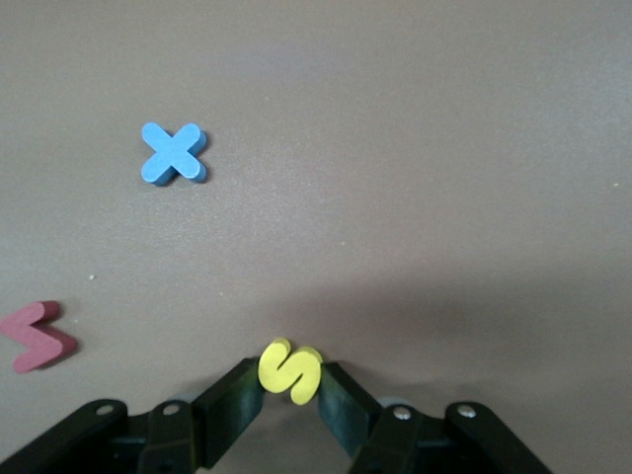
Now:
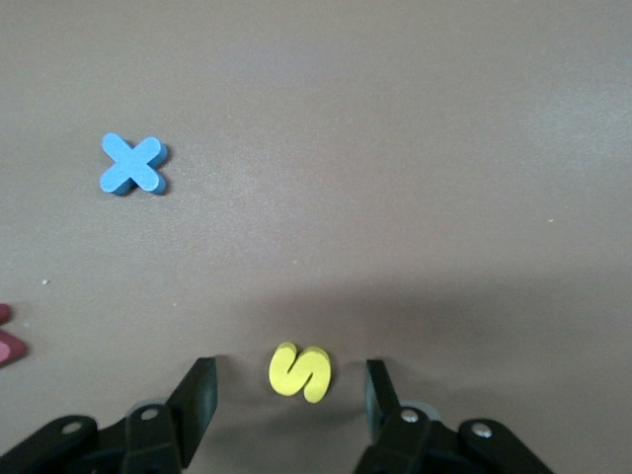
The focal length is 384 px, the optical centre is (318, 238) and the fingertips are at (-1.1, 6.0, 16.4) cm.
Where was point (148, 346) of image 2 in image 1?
[197, 337]
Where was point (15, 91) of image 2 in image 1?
[54, 89]
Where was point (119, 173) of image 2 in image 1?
[160, 162]
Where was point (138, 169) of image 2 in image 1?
[179, 157]
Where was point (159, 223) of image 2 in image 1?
[201, 212]
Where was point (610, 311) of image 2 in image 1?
out of view
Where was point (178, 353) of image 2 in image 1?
[228, 343]
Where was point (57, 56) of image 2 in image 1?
[93, 52]
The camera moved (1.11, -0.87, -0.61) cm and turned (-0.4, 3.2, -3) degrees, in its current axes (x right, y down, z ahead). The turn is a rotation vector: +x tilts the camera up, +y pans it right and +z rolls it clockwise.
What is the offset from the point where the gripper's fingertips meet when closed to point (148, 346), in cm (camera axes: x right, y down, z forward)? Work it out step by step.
Match in image 1: (197, 337)
Lens distortion: small
With the camera's turn undone = (197, 337) rotated by (0.4, -3.2, 3) degrees = (168, 329)
Shift in x = 168 - 148 = 20 px
Pixels from centre = 168 - 318 = -150 px
Depth = (focal length · move right - pixels from centre · move ahead) / shift = (384 · 1.11 - (-150) · (-0.61)) / 20 = (426.24 - 91.5) / 20 = 334.74 / 20 = 16.7 cm
Right of the camera = (x - centre x) · depth / focal length = (148 - 318) · 16.7 / 384 = -7.4 cm
Down from the camera = (y - centre y) · depth / focal length = (346 - 238) · 16.7 / 384 = 4.7 cm
Offset = (right, down, depth) - fingertips = (-7.4, 4.7, 16.7) - (-1.1, 6.0, 16.4) = (-6.3, -1.3, 0.3) cm
Is that point where the fingertips would close? no
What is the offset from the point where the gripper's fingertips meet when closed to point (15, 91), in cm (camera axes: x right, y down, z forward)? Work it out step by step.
Match in image 1: (54, 89)
Lens distortion: small
With the camera's turn undone = (54, 89) rotated by (0.4, -3.2, 3) degrees = (29, 65)
Shift in y = 65 - 91 = -26 px
Pixels from centre = 65 - 238 = -173 px
Depth = (focal length · move down - pixels from centre · move ahead) / shift = (384 · (-0.87) - (-173) · (-0.61)) / (-26) = (-334.08 - 105.53) / (-26) = -439.61 / (-26) = 16.9 cm
Right of the camera ≈ -13.5 cm
Down from the camera ≈ -6.6 cm
Offset = (right, down, depth) - fingertips = (-13.5, -6.6, 16.9) - (-1.1, 6.0, 16.4) = (-12.4, -12.6, 0.5) cm
Is that point where the fingertips would close? no
